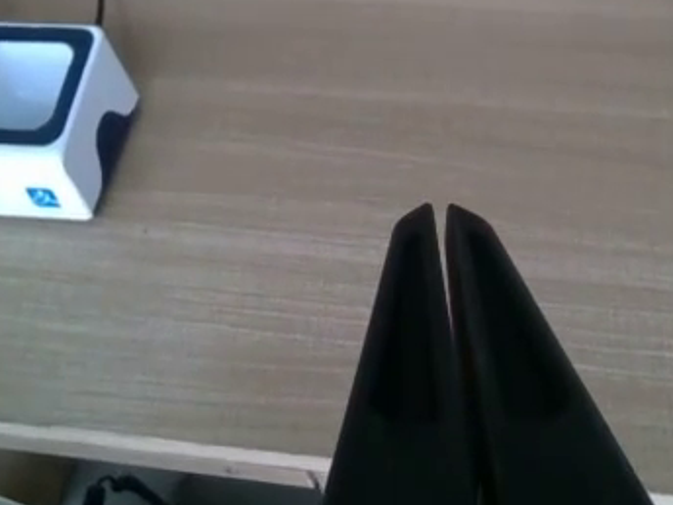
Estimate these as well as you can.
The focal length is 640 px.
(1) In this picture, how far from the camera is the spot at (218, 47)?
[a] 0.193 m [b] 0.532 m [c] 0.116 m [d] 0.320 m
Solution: [b]
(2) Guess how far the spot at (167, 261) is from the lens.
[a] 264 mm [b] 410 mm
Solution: [b]
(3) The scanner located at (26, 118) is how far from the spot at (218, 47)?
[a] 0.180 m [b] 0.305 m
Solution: [a]
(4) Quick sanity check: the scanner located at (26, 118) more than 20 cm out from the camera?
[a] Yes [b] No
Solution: [a]
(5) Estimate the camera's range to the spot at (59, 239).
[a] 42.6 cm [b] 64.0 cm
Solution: [a]
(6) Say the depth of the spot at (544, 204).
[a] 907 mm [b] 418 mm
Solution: [b]
